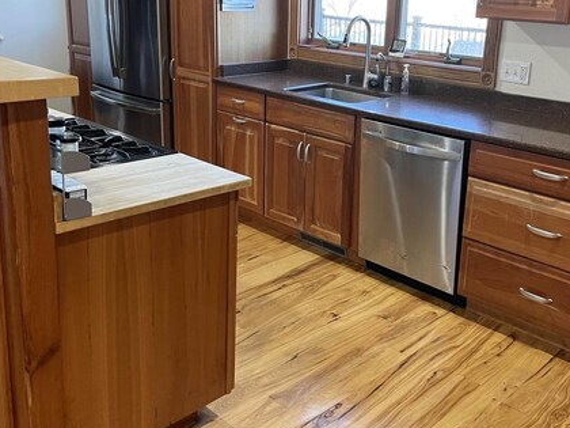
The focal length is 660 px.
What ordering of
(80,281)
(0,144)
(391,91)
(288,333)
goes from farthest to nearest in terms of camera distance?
1. (391,91)
2. (288,333)
3. (80,281)
4. (0,144)

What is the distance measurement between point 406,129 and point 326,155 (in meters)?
0.55

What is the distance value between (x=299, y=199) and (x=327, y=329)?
0.92 m

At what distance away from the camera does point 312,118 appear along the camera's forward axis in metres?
3.37

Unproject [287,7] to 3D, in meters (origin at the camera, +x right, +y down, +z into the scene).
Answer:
(0.01, -1.31, 4.10)

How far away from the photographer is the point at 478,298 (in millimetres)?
2929

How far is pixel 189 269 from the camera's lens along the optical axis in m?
1.97

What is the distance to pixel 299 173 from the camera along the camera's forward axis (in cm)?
354

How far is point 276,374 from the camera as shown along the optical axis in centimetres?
256

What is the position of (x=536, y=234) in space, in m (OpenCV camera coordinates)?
(1.01, 0.08, 2.62)

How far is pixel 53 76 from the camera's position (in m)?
1.46

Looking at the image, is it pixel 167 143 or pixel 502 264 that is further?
pixel 167 143

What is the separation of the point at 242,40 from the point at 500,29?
5.06ft

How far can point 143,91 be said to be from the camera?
4.29 meters

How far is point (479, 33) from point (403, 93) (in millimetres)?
500

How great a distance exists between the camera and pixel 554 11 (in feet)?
8.52

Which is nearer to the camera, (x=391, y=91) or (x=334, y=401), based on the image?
(x=334, y=401)

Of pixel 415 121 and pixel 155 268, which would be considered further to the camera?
pixel 415 121

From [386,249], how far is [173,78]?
1824mm

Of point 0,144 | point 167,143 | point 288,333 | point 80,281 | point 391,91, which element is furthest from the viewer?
point 167,143

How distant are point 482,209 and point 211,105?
6.00ft

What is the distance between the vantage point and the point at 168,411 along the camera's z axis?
6.84 ft

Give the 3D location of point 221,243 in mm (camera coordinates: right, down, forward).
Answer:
(-192, 90, 2025)
